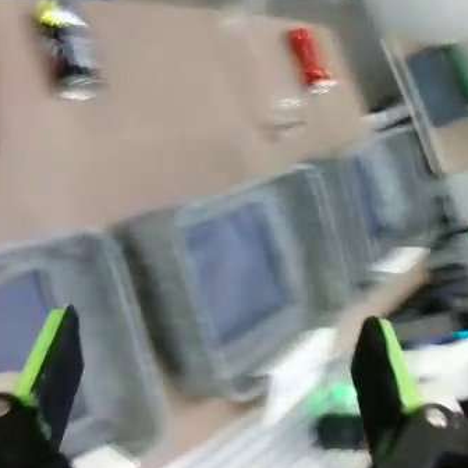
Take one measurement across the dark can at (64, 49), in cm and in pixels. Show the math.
Physical span ≈ 5.2 cm
Opposite edges: (49, 54), (91, 43)
Apparent span = √((91 - 49)² + (54 - 43)²) = 43 px
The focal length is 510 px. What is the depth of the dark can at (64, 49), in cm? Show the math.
Distance from the camera = focal length · physical span / apparent span = 510 · 5.2 / 43 = 61.7 cm
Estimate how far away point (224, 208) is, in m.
0.691
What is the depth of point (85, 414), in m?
0.487
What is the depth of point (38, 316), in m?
0.493
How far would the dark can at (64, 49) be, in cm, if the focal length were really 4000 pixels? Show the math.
Distance from the camera = focal length · physical span / apparent span = 4000 · 5.2 / 43 = 483.7 cm
